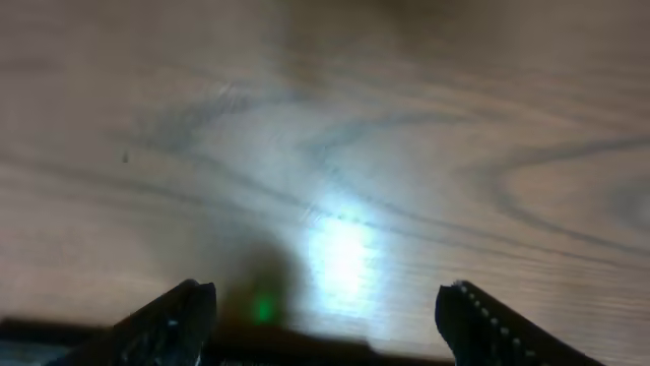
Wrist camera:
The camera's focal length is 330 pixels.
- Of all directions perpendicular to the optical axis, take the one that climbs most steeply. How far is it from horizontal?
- 24 degrees
